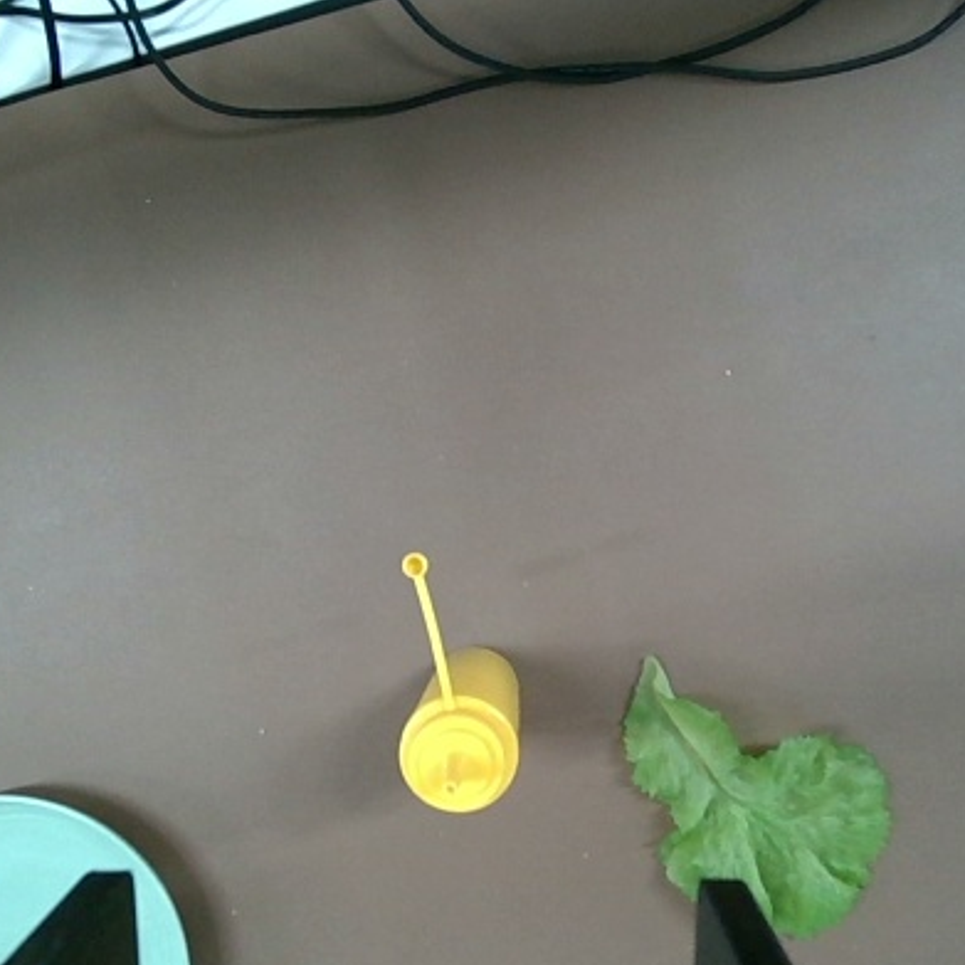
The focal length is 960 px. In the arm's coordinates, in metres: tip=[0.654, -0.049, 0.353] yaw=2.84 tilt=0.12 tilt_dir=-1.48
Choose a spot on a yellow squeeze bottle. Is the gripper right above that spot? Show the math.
Yellow squeeze bottle: at (462, 741)
Where the gripper would land: (483, 695)
Error right in the image ≈ -0.006 m
Error up in the image ≈ -0.013 m
Image right, in the arm's axes = (cos(yaw), sin(yaw)) = (cos(2.84), sin(2.84)) = (-0.955, 0.297)
Image up, in the arm's axes = (-sin(yaw), cos(yaw)) = (-0.297, -0.955)
Move = error right × image right + error up × image up = -0.006 × (-0.955, 0.297) + (-0.013) × (-0.297, -0.955) = (0.010, 0.011) m
New position = tip + move = (0.654, -0.049) + (0.010, 0.011) = (0.664, -0.038) m
Distance to move = √(0.010² + 0.011²) = 0.015 m
Lined up (within 0.02 m)? 0.015 < 0.02, so yes
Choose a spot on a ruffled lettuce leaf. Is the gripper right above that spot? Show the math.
Ruffled lettuce leaf: at (763, 815)
Where the gripper would land: (483, 695)
Error right in the image ≈ 0.142 m
Error up in the image ≈ -0.083 m
Image right, in the arm's axes = (cos(yaw), sin(yaw)) = (cos(2.84), sin(2.84)) = (-0.955, 0.297)
Image up, in the arm's axes = (-sin(yaw), cos(yaw)) = (-0.297, -0.955)
Move = error right × image right + error up × image up = 0.142 × (-0.955, 0.297) + (-0.083) × (-0.297, -0.955) = (-0.111, 0.121) m
New position = tip + move = (0.654, -0.049) + (-0.111, 0.121) = (0.543, 0.072) m
Distance to move = √((-0.111)² + 0.121²) = 0.164 m
Lined up (within 0.02 m)? 0.164 ≥ 0.02, so no
